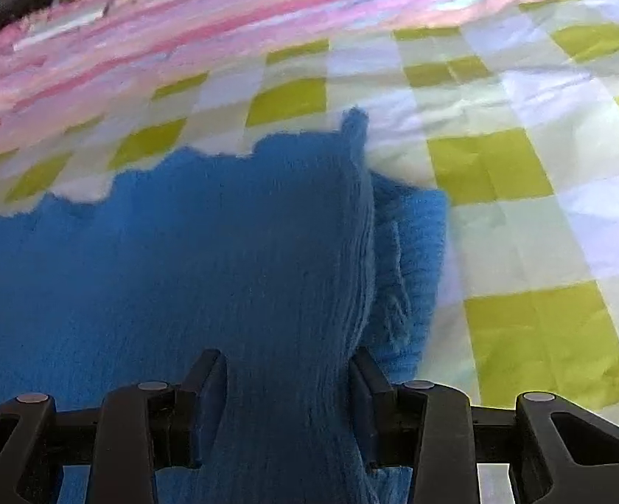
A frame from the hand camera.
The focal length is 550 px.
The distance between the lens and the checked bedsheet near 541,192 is 24 cm.
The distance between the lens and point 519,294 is 20 cm.
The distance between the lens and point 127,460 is 7 cm.
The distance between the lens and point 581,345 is 18 cm.
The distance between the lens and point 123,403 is 8 cm.
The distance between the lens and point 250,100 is 39 cm.
